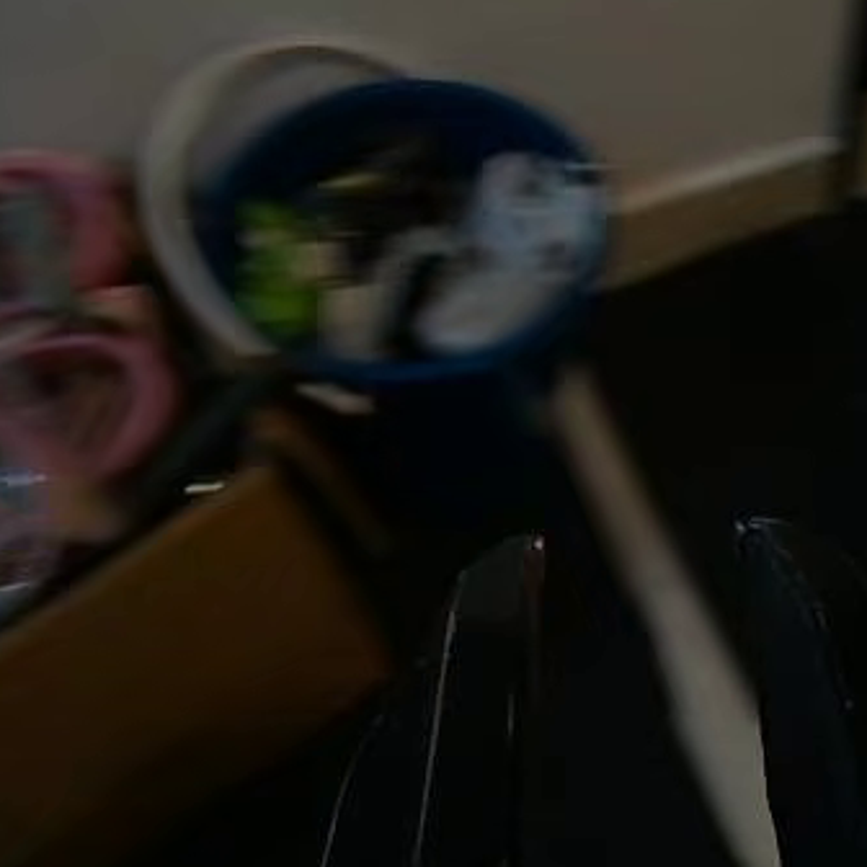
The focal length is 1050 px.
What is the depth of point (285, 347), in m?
0.712
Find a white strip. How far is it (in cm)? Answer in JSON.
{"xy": [710, 703], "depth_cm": 83.7}
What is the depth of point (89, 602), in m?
0.581
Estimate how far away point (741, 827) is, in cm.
78.4
